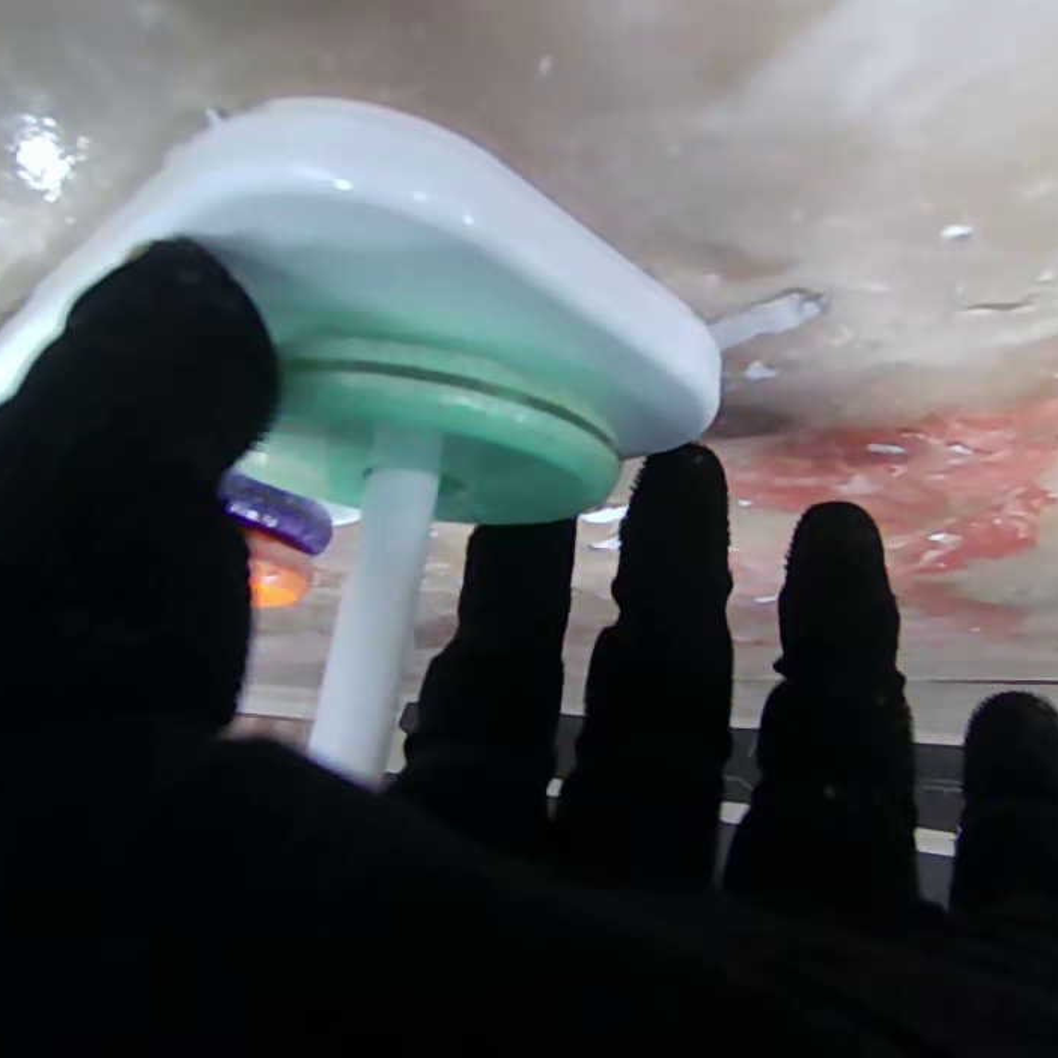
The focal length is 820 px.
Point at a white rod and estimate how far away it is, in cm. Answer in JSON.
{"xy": [351, 739], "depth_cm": 11.9}
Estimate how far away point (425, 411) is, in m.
0.106
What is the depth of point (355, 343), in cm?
10.2
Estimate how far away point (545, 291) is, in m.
0.097
